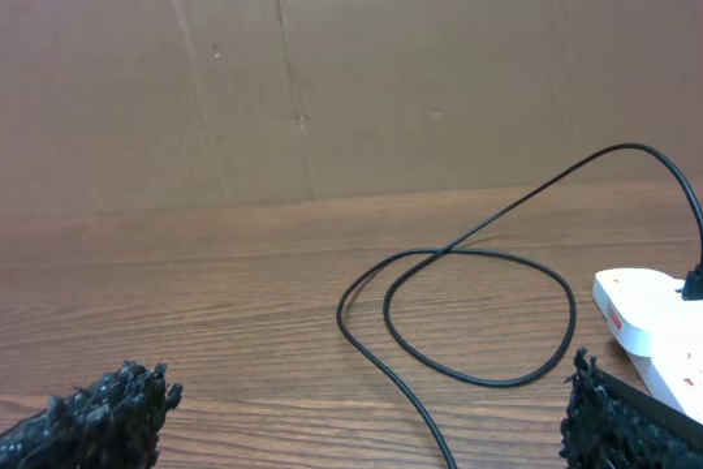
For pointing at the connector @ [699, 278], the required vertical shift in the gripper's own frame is down.
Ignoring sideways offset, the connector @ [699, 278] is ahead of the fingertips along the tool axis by 0.165 m.
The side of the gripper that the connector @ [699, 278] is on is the right.
